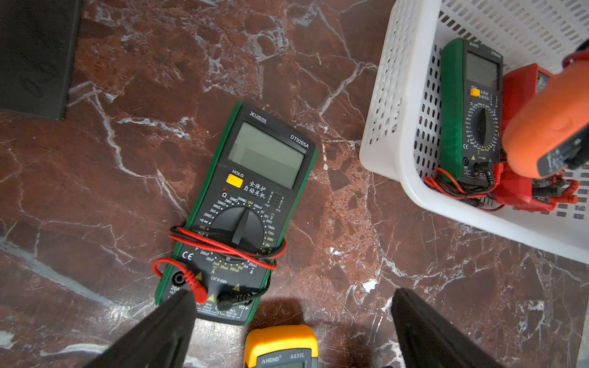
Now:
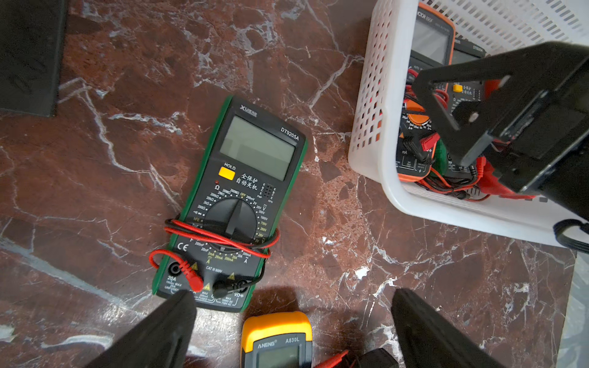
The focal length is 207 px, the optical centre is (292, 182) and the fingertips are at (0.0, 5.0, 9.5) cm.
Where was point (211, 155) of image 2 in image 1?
[219, 162]
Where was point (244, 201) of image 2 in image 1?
[251, 210]
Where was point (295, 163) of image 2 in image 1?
[304, 171]
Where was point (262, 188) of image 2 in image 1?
[270, 196]
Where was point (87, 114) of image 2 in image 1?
[96, 118]
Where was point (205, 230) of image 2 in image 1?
[210, 239]
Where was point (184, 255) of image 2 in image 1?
[188, 265]
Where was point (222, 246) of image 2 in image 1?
[228, 256]
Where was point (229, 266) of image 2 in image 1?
[234, 277]
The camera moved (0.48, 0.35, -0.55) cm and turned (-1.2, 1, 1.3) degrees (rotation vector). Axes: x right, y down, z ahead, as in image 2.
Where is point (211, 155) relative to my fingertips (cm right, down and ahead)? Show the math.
Same point in image 1: (219, 162)
Lens distortion: small
Without the rotation = (219, 162) rotated by (1.2, -1, -1.3) degrees = (214, 159)
Disparity in y = 159 − 155 = 4 px, too small to triangulate
Depth ≈ 17.3 cm
Right of the camera ≈ -6.8 cm
Down from the camera ≈ -2.1 cm
Offset = (right, down, depth) − fingertips = (-6.8, -2.1, 17.3) − (0.0, 5.0, 9.5) = (-6.8, -7.1, 7.8) cm
If I closed now, would that point be between the fingertips? no
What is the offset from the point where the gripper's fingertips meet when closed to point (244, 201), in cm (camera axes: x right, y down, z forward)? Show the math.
Same point in image 1: (251, 210)
Lens distortion: small
Without the rotation = (251, 210) rotated by (1.2, -1, -1.3) degrees = (248, 207)
Disparity in y = 207 − 201 = 6 px, too small to triangulate
Depth ≈ 18.2 cm
Right of the camera = (x − centre x) × depth ÷ focal length = (244 − 292) × 18.2 ÷ 207 = -4.2 cm
Down from the camera = (y − centre y) × depth ÷ focal length = (201 − 182) × 18.2 ÷ 207 = 1.7 cm
Offset = (right, down, depth) − fingertips = (-4.2, 1.7, 18.2) − (0.0, 5.0, 9.5) = (-4.2, -3.3, 8.7) cm
If I closed now, would that point be between the fingertips? no
